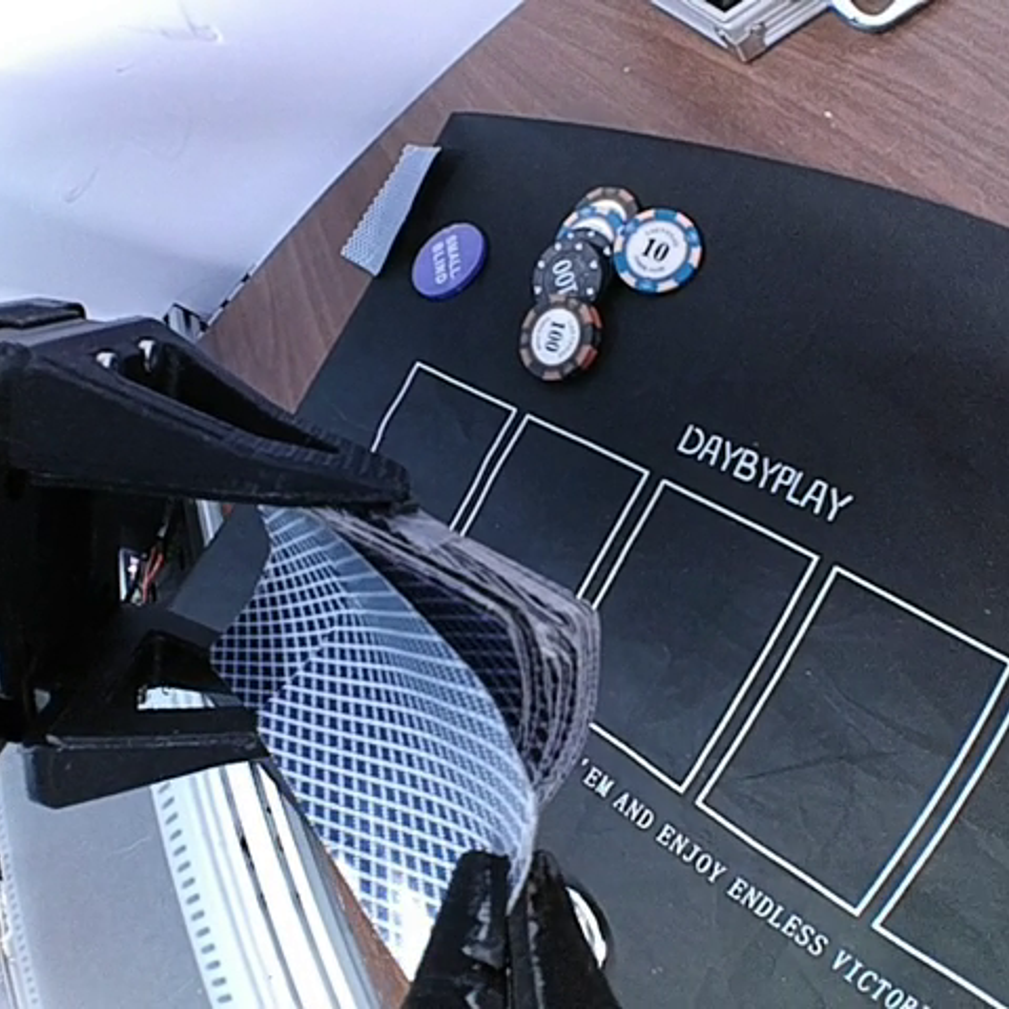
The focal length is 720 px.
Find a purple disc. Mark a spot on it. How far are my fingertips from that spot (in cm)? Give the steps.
Where the fingertips would meet: pixel (509, 882), depth: about 9.2 cm
Purple disc: pixel (452, 257), depth: about 37.1 cm
Forward = object depth - fingertip depth = 37.1 - 9.2 = 27.9 cm
Right of the fingertips: about -2.6 cm
Down from the fingertips: about -18.5 cm
Distance = sqrt(forward^2 + right^2 + down^2) = sqrt(27.9^2 + (-2.6)^2 + (-18.5)^2) = 33.6 cm
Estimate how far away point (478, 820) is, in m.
0.10
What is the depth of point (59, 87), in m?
0.40
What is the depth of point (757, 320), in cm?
26.4
